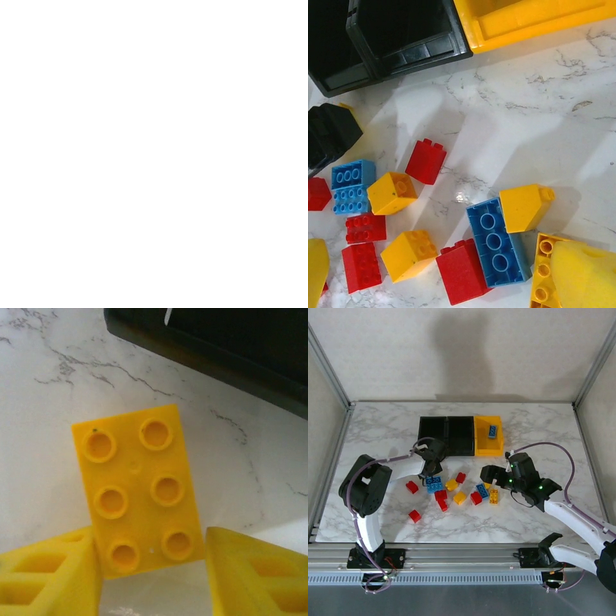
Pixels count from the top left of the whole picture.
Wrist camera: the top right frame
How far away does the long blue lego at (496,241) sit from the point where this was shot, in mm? ~203 mm
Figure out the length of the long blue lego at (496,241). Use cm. ~6.3 cm
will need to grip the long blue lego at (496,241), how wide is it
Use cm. ~3.5 cm
